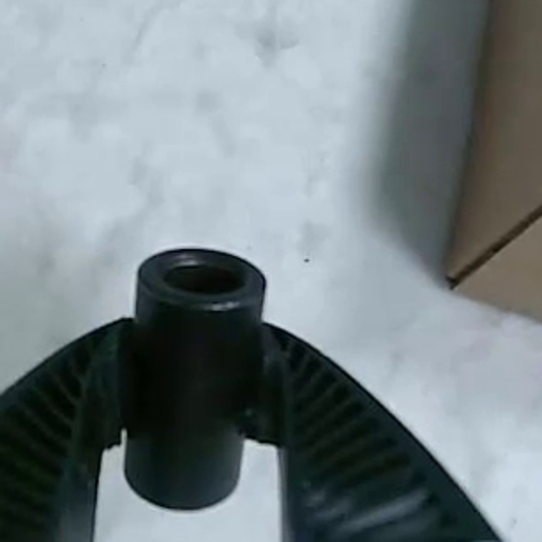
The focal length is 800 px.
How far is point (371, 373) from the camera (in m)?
0.182
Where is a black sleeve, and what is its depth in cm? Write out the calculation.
Pixel: (198, 415)
Endpoints: (189, 249), (204, 508)
Size in the image = sqrt((204 - 189)^2 + (508 - 249)^2) = 259 px
Actual size: about 4.1 cm
Depth = focal length * actual size / size in the image = 800 * 4.1 / 259 = 12.7 cm
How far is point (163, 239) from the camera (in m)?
0.191
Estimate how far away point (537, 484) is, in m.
0.174
